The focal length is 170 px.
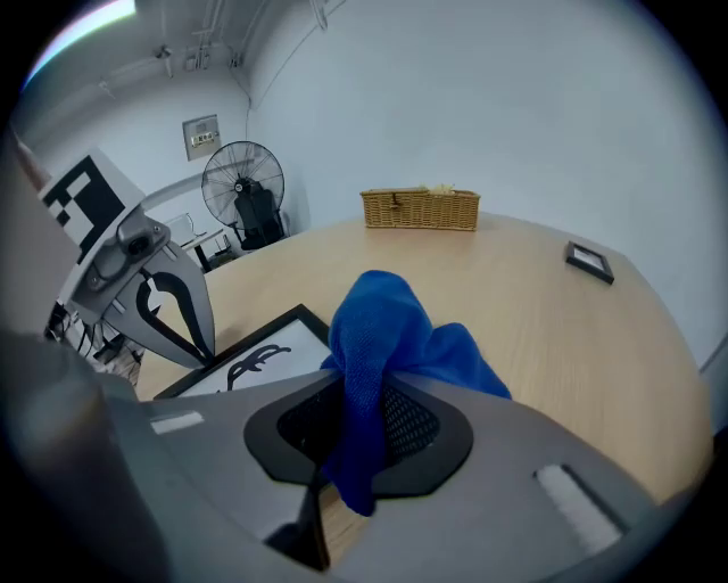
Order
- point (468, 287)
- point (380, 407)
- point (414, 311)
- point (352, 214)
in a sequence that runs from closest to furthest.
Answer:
point (380, 407) → point (414, 311) → point (468, 287) → point (352, 214)

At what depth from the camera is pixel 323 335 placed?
0.511 ft

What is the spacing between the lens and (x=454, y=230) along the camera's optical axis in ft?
1.297

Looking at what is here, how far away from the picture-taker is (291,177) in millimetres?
1399

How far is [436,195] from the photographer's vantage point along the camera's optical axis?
37.0 cm

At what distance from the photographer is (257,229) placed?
168.1 centimetres

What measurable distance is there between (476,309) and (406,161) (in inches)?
31.47

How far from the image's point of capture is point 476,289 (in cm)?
19.8

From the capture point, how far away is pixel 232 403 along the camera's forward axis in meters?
0.049

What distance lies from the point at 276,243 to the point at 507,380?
0.566m

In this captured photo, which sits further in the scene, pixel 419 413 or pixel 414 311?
pixel 414 311

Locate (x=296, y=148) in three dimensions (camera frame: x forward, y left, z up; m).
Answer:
(1.167, 0.577, 1.176)

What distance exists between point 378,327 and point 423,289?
132 millimetres

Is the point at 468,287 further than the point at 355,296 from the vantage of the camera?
Yes

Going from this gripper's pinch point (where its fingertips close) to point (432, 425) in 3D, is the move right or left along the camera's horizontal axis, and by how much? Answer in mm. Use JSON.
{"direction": "right", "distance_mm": 34}

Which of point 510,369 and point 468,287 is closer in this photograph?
point 510,369

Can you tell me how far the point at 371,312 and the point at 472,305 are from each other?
0.455 feet

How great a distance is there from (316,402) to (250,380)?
9.4 cm

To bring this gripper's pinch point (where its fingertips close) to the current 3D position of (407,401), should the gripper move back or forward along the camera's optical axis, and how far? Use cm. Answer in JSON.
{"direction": "back", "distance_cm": 3.6}

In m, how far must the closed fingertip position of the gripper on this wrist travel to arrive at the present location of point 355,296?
0.047

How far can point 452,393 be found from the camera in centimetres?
6.7

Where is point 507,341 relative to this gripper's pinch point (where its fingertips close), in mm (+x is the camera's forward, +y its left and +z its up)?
(23, -141, 3)

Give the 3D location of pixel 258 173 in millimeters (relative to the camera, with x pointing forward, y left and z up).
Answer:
(1281, 984, 1060)

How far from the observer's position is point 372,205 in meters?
0.441

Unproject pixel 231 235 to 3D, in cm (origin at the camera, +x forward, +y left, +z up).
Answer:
(185.0, 171.9, 67.5)

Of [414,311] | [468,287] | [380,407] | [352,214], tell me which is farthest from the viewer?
[352,214]

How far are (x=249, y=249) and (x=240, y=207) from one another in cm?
49.3
